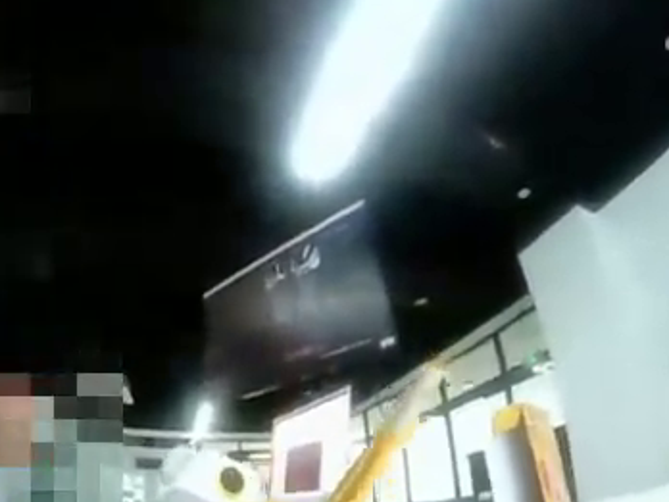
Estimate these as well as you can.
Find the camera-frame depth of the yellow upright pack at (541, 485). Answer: 0.42 meters
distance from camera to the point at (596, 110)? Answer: 2.27 meters
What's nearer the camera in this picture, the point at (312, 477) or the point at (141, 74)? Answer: the point at (312, 477)
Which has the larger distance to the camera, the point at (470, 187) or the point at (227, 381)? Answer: the point at (470, 187)
